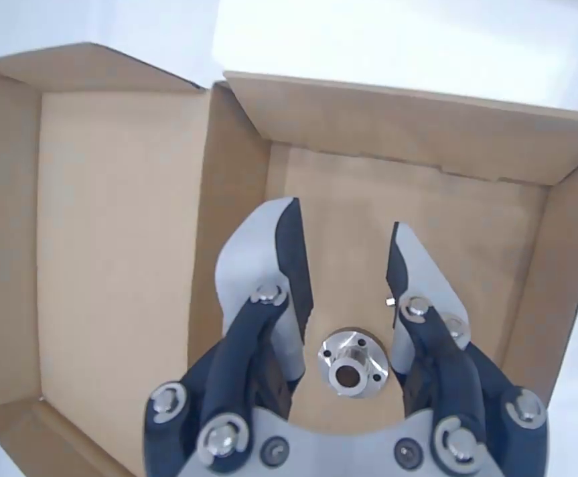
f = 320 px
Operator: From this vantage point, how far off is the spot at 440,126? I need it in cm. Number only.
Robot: 15.1
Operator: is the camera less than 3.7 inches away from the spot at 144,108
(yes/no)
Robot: No
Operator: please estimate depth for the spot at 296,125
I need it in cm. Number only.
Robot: 19.9
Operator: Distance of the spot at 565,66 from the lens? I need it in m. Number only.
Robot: 0.174
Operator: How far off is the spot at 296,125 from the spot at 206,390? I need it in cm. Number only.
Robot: 16.4
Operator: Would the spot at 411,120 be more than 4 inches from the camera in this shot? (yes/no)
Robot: Yes
